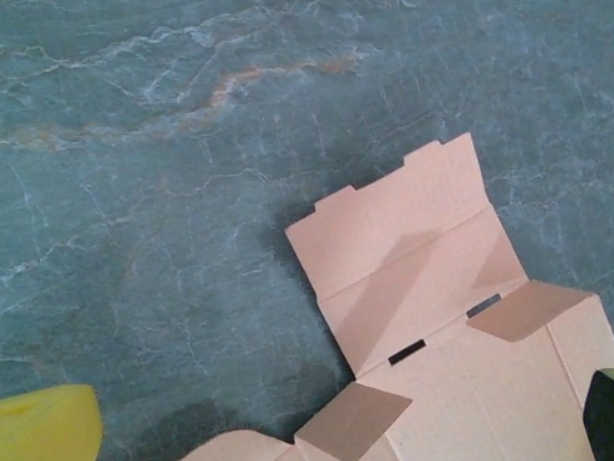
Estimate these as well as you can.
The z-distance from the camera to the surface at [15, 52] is 19.5 cm.
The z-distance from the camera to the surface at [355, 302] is 23.3 cm.
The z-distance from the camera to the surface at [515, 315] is 22.9 cm.
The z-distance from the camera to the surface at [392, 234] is 22.9 cm.
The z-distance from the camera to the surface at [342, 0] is 25.6 cm.
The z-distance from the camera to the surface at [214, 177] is 22.3 cm.
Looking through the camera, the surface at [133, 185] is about 20.9 cm away.
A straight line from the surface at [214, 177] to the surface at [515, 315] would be 15.4 cm long.
